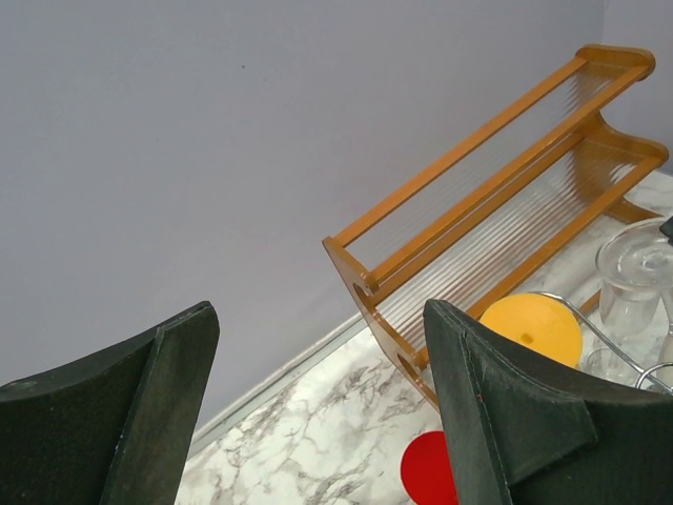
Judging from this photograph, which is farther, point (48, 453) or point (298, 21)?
point (298, 21)

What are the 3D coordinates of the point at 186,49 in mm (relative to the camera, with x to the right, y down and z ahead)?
(-172, -232, 457)

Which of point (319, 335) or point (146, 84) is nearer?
point (146, 84)

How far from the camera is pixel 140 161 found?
49.1cm

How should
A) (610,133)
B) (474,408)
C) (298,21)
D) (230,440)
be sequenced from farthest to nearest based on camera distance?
(230,440) > (610,133) > (298,21) > (474,408)

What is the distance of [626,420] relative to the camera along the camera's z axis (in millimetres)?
47

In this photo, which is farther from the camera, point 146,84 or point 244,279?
point 244,279

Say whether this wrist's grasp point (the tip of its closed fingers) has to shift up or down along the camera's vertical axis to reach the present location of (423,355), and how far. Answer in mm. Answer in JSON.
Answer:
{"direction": "down", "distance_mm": 105}

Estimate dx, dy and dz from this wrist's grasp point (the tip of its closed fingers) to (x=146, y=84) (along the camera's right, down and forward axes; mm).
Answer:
(-208, -211, 305)

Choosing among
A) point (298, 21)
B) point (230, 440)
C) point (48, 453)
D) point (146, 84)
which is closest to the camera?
point (48, 453)

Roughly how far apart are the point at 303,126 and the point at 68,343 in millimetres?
440

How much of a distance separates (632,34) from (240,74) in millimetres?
698

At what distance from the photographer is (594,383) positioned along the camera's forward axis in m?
0.07

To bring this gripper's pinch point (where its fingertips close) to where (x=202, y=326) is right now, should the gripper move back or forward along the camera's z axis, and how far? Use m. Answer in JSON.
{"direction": "back", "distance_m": 0.018}

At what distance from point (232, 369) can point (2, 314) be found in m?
0.35

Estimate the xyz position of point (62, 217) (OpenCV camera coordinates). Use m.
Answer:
(-0.327, -0.048, 0.479)

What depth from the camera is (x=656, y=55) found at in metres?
0.71

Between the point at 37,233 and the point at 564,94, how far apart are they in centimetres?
75.5

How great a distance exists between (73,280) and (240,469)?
1.333 feet

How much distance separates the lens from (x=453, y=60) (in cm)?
63.5

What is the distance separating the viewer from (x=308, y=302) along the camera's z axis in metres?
0.75

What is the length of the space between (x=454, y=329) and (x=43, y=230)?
52.7cm

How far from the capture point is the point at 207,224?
57.5 cm

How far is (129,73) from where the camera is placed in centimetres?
44.2

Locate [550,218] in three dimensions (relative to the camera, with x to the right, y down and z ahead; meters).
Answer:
(0.410, -0.077, 0.799)

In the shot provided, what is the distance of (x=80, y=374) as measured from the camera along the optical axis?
0.08m

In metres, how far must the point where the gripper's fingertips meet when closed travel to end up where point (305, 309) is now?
0.61
